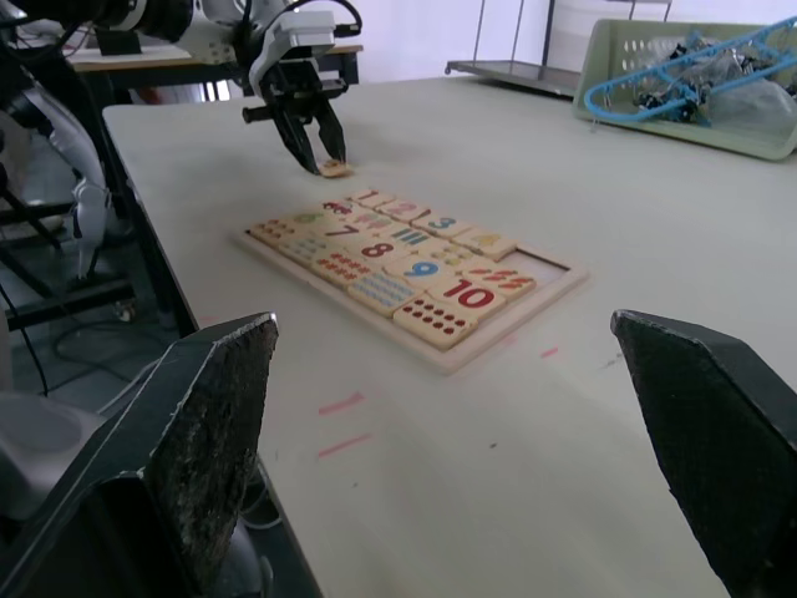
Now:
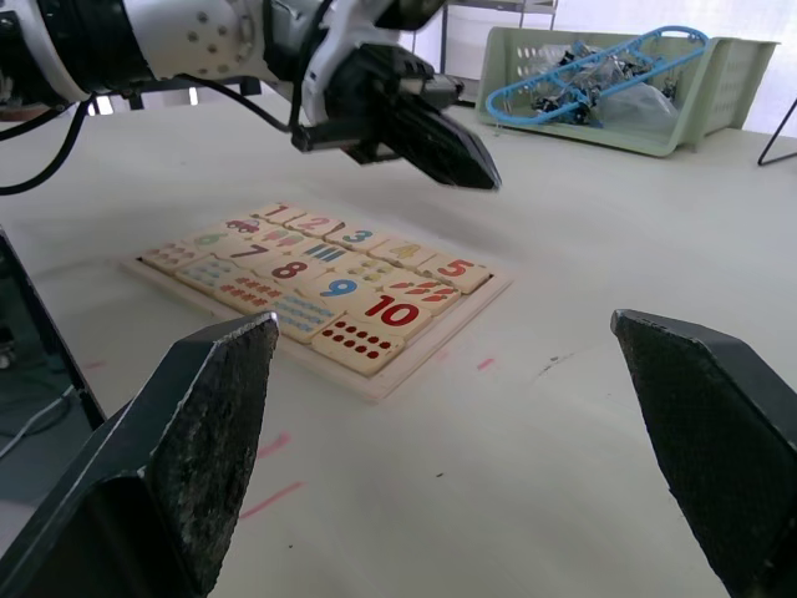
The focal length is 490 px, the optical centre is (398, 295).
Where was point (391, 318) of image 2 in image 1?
[467, 300]
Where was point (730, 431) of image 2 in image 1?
on the gripper
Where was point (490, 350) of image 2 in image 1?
[557, 339]
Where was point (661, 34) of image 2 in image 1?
[793, 24]
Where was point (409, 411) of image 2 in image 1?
[474, 385]
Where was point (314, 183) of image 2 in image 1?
[406, 172]
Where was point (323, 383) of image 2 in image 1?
[399, 352]
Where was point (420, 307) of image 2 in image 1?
[495, 292]
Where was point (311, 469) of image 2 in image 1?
[383, 423]
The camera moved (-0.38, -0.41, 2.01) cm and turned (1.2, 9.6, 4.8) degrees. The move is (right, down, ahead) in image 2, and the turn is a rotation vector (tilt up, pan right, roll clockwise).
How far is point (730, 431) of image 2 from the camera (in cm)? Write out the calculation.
Same point in image 1: it moves with the camera, so can't triangulate
Estimated depth ≈ 6.7 cm
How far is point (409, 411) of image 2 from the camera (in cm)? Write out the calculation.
Same point in image 1: (474, 385)
Lens distortion: small
Without the rotation = (474, 385) rotated by (-1.2, -9.6, -4.8) degrees = (399, 391)
Parallax in y = 391 − 411 = -20 px
Pixels from centre = 391 − 295 = 96 px
Depth = (focal length × move down − pixels from centre × move ahead) ÷ parallax = (490 × (-0.41) − 96 × 2.01) ÷ (-20) = (-200.9 − 192.96) ÷ (-20) = -393.86 ÷ (-20) = 19.7 cm
